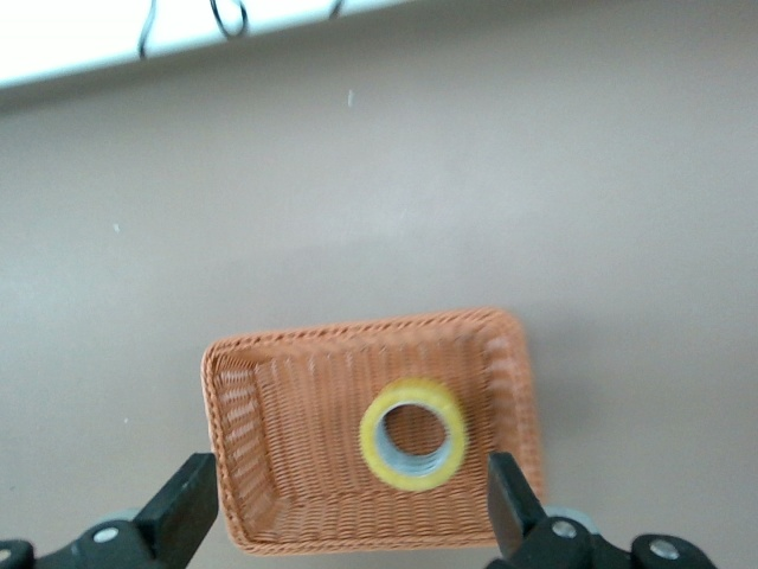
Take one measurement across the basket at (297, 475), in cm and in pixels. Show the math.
Real size ≈ 23.7 cm
Edges: (360, 323), (386, 548)
Size in pixels = √((386 − 360)² + (548 − 323)²) = 226 px
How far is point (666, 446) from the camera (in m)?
0.495
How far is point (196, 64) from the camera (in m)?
0.543
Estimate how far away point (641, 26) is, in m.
0.479
